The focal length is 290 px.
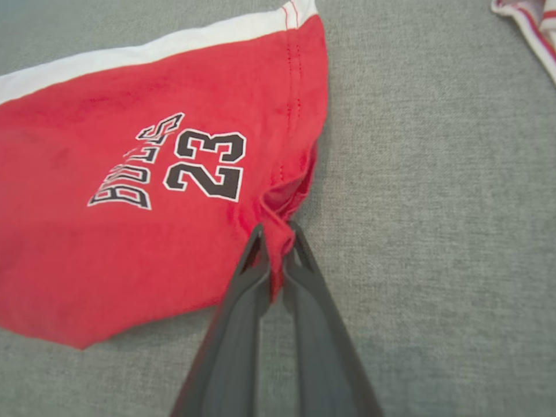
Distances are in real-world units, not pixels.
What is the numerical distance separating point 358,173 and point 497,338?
0.074 meters

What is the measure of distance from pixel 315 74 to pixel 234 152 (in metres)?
0.052

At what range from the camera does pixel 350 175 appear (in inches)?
4.83

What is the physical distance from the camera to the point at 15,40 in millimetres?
243

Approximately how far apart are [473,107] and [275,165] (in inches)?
3.50

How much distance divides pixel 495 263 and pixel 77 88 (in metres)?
0.214

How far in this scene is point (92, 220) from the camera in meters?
0.115

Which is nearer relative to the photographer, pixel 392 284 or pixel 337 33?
pixel 392 284

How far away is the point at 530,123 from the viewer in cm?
11.8

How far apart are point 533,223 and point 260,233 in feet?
0.320

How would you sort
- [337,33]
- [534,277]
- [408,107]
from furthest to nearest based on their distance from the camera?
[337,33], [408,107], [534,277]

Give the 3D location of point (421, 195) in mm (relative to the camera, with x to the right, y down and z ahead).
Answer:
(56, -5, 115)

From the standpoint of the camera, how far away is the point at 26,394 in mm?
117

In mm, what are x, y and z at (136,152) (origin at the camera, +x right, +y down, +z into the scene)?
(-66, -26, 131)

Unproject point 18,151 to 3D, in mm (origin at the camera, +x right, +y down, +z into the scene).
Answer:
(-139, -31, 144)

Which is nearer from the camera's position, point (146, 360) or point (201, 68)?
point (146, 360)

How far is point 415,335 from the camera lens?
9.9 centimetres

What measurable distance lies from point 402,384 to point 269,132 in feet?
0.350

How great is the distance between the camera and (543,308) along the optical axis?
0.312 ft

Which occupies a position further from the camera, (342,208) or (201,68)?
(201,68)

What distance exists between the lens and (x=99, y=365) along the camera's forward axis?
114 mm

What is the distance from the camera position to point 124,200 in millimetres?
115

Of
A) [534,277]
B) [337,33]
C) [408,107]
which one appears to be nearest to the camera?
[534,277]
